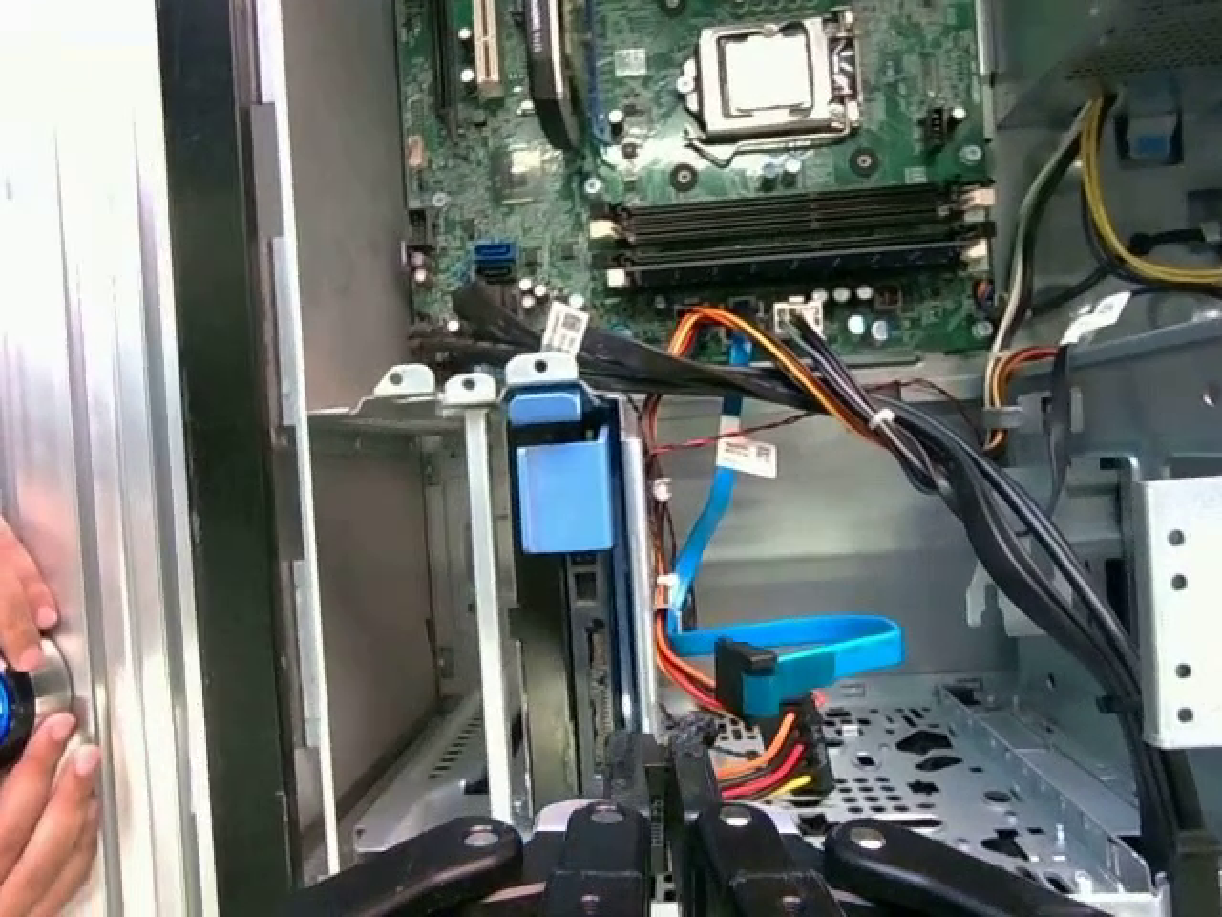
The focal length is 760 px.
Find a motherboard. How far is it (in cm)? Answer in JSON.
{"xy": [631, 161], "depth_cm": 31.9}
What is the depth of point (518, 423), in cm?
18.1
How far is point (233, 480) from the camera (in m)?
0.171
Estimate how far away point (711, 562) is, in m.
0.337
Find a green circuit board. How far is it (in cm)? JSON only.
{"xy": [485, 172], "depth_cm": 32.3}
